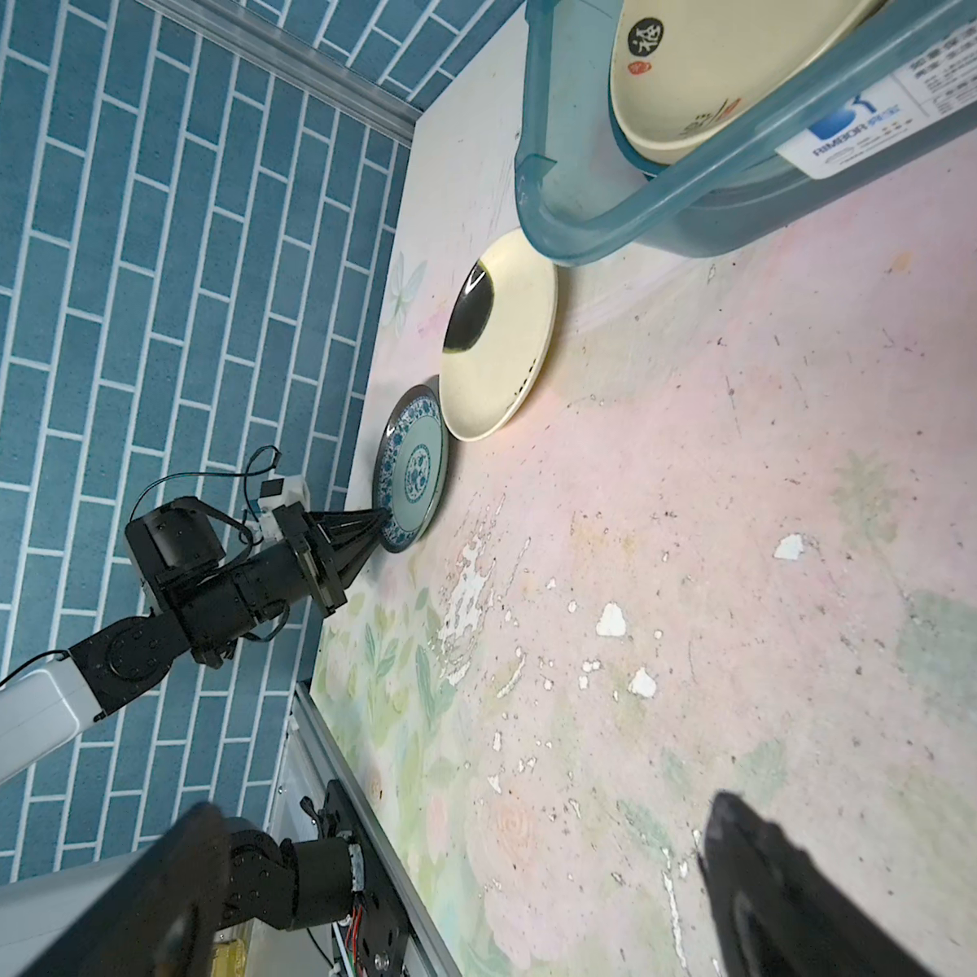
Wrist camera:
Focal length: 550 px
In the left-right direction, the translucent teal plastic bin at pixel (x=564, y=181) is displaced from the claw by 0.056 meters right.
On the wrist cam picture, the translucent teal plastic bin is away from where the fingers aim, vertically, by 0.100 meters up.
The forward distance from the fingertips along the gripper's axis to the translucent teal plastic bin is 0.256 meters.
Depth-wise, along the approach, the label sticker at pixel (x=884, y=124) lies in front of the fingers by 0.148 meters.
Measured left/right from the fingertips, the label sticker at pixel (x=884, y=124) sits 0.139 meters right.
